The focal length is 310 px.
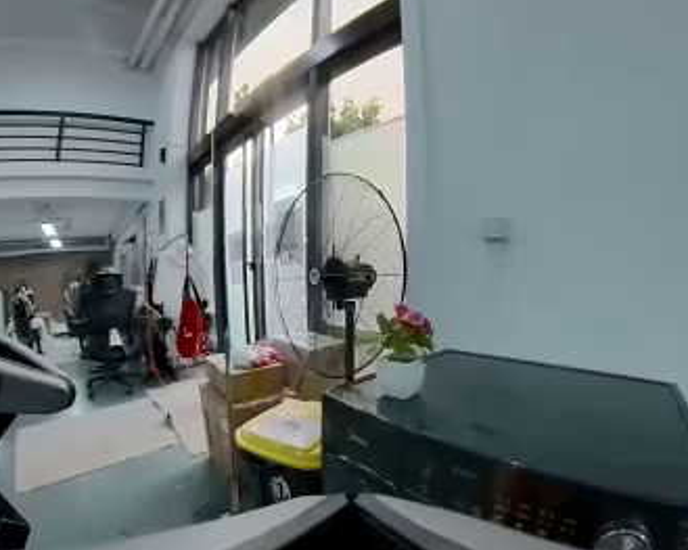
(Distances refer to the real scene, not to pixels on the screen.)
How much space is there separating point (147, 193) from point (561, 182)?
503.3cm

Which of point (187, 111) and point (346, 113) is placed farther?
point (187, 111)

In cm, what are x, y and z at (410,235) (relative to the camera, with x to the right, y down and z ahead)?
(26.7, -16.4, 126.4)

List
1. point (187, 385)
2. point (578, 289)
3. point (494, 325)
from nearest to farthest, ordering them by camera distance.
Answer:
point (578, 289) → point (494, 325) → point (187, 385)

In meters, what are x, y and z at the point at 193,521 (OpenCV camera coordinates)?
(-0.673, 1.035, 1.022)

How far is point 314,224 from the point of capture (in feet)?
7.017

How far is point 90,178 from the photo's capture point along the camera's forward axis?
372.5 centimetres

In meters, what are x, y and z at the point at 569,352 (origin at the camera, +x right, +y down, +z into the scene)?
(0.701, 0.214, 0.823)

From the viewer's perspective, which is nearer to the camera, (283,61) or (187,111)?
(283,61)

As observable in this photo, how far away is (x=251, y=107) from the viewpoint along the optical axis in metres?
2.645

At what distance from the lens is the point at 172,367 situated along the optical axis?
294.1 centimetres

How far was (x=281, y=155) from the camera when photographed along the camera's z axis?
2.487 metres

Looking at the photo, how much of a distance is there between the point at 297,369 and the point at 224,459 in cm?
58.8

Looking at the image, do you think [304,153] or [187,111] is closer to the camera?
[304,153]

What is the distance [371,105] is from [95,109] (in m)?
4.390

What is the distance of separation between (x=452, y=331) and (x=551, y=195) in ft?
1.909

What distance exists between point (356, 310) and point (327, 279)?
20.1 centimetres

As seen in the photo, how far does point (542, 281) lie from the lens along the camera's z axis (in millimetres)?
904

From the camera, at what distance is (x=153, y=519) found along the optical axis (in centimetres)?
99.7

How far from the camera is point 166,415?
2040 millimetres

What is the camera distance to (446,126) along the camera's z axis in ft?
3.828

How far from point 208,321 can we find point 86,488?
208.5cm

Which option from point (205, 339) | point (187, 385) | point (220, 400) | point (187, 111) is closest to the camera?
point (220, 400)
